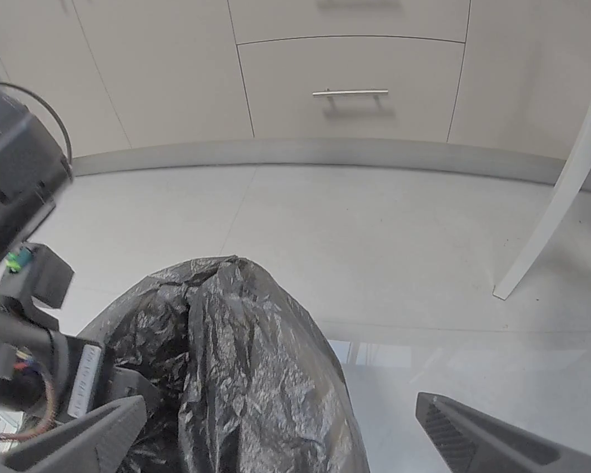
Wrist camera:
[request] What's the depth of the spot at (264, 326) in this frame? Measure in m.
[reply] 0.184 metres
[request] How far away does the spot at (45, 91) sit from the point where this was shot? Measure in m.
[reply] 0.609 metres
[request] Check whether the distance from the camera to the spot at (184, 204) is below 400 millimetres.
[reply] no
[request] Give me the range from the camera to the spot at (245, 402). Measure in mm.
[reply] 163 millimetres
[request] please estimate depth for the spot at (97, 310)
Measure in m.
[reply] 0.493 metres
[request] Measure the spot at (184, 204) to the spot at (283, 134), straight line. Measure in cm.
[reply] 30.8 centimetres
